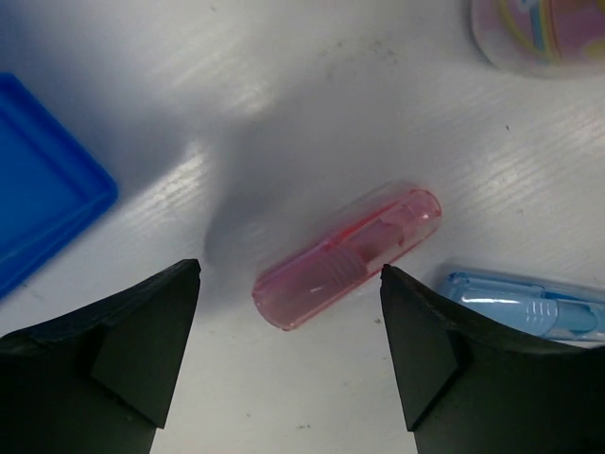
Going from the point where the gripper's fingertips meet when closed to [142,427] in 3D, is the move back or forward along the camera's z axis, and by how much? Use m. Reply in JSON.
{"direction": "back", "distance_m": 0.050}

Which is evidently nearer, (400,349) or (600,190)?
(400,349)

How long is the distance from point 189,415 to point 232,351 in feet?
0.17

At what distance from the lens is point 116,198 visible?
0.15m

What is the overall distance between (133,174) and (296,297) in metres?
0.08

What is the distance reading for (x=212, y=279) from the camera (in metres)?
0.17

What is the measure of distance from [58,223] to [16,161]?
0.074 ft

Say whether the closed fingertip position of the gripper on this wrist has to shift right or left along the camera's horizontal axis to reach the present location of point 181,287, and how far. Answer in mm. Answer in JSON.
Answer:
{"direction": "left", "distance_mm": 36}

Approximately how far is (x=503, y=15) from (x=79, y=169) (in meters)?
0.15

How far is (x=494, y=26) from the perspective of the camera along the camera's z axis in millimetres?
110

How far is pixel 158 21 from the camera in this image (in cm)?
12.7

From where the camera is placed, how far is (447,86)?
0.14 meters

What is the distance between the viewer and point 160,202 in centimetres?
15.2

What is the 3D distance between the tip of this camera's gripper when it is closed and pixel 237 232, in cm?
2.8

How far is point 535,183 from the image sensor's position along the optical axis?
0.15m

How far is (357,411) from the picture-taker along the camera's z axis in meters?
0.20

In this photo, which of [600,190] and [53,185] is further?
[600,190]

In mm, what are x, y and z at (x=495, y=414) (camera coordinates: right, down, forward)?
(33, 31, 62)

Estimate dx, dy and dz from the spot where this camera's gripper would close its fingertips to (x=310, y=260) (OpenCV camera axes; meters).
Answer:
(0.009, -0.004, 0.002)

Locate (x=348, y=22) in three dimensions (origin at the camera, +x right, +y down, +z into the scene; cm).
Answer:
(1.6, -7.2, 12.7)

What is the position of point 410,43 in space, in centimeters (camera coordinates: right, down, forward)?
(3.8, -6.6, 13.0)

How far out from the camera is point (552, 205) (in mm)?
152

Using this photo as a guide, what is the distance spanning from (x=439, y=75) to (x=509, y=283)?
0.09m

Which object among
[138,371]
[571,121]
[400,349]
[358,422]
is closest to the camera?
[138,371]

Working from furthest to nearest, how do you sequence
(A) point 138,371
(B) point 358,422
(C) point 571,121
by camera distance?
(B) point 358,422 > (C) point 571,121 > (A) point 138,371

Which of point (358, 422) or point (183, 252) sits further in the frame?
point (358, 422)

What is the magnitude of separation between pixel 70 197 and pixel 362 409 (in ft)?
0.55
